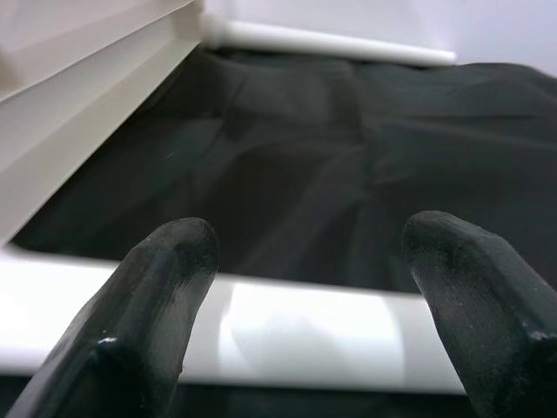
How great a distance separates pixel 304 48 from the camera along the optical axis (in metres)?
0.517

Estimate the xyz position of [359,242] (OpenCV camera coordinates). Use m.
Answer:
(0.039, 0.017, 0.178)

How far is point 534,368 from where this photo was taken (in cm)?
5.6

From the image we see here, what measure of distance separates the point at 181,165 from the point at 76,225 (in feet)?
0.256

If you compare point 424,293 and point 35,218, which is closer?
point 424,293

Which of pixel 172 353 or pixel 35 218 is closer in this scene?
pixel 172 353

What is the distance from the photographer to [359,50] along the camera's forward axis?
519mm

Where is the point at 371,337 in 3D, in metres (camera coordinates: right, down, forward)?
(0.029, 0.041, 0.112)

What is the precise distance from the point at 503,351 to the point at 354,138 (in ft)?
0.773

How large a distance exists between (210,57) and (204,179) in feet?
1.015

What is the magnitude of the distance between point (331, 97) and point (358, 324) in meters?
0.293

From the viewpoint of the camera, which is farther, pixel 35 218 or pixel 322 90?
pixel 322 90

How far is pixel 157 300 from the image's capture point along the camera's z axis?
2.51 inches

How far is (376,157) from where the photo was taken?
0.254 metres

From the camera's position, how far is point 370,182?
0.736 feet

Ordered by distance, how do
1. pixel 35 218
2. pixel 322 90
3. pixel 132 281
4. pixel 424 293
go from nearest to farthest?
pixel 132 281 → pixel 424 293 → pixel 35 218 → pixel 322 90

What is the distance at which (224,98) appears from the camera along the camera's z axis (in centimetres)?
34.3

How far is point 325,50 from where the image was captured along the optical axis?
1.698 feet

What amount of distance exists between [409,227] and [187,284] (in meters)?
0.063

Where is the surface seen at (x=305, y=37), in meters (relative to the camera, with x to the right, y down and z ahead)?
(0.037, -0.254, 0.519)

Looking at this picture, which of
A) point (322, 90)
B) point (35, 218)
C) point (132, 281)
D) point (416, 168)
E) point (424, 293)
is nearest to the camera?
point (132, 281)

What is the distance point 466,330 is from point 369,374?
0.159 ft

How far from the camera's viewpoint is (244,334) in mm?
113
